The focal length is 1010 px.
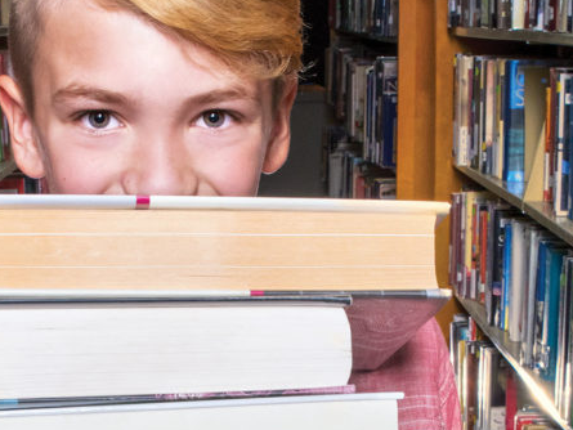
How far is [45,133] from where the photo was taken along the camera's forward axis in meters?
0.84

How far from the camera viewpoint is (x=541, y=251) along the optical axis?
7.37 ft

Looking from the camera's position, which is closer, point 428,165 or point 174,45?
point 174,45

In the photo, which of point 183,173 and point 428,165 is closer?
point 183,173

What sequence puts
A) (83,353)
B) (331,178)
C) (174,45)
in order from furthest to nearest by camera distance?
(331,178)
(174,45)
(83,353)

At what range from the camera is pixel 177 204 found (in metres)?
0.45

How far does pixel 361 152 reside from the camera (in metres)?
4.63

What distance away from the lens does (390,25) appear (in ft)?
11.7

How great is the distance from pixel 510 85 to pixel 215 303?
2.10m

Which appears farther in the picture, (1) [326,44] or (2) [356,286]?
(1) [326,44]

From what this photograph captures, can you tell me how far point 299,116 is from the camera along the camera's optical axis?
5.99 metres

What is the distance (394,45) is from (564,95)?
91.7 inches

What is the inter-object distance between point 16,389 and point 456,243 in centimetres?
254

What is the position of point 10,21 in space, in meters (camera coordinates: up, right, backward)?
(0.18, -0.26, -0.93)

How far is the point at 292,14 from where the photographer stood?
32.7 inches

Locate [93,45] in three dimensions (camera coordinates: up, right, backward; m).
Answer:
(0.13, -0.15, -0.76)

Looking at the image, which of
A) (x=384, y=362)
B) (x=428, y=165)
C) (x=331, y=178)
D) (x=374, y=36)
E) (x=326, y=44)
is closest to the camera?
(x=384, y=362)

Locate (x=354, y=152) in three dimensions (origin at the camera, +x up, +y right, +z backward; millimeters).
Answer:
(293, 317, -4730)

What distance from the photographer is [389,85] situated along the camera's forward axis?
351 centimetres

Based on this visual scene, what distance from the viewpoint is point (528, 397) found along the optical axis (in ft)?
7.98

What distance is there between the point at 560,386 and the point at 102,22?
159cm

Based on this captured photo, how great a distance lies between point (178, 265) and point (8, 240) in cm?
8

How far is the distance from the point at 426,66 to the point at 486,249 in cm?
73
